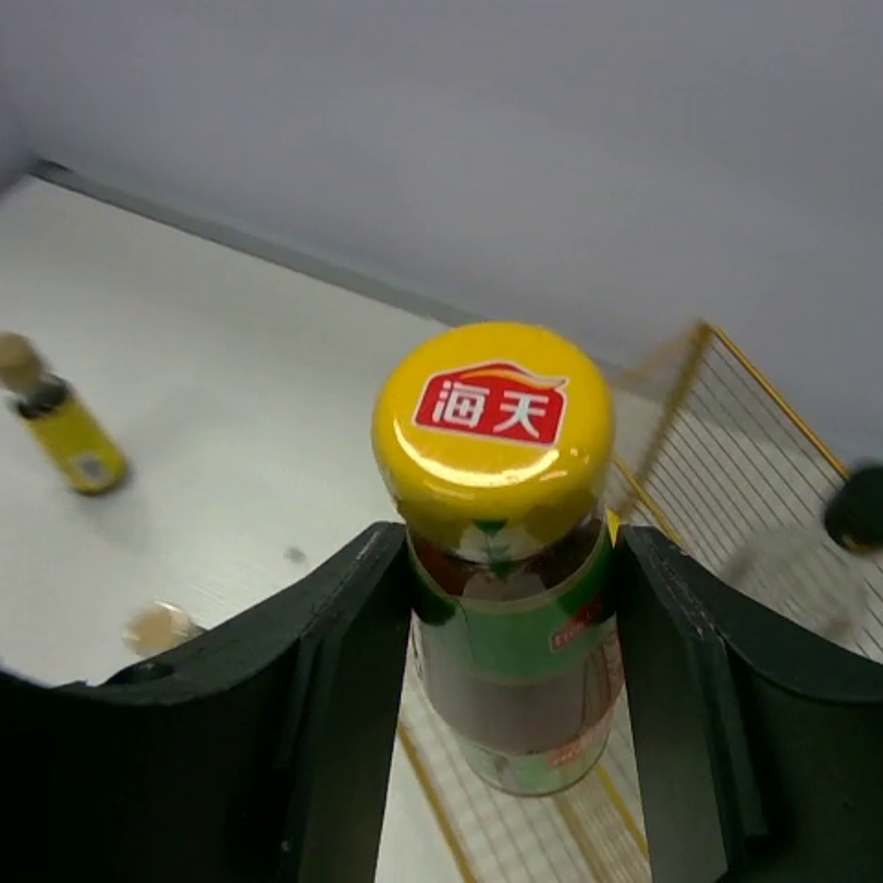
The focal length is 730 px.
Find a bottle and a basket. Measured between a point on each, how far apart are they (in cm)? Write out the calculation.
Bottle: at (46, 403), depth ≈ 47.0 cm
Basket: at (722, 464), depth ≈ 61.1 cm
Offset in the image plane ≈ 48.3 cm
Depth offset = 61.1 − 47.0 = 14.1 cm
Straight-line distance = √(offset in the image plane² + depth offset²) = √(48.3² + 14.1²) = 50.3 cm
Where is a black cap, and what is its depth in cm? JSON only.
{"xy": [876, 504], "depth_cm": 25.9}
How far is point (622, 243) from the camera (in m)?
0.58
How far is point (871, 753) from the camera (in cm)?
4.7
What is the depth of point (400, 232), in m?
0.67
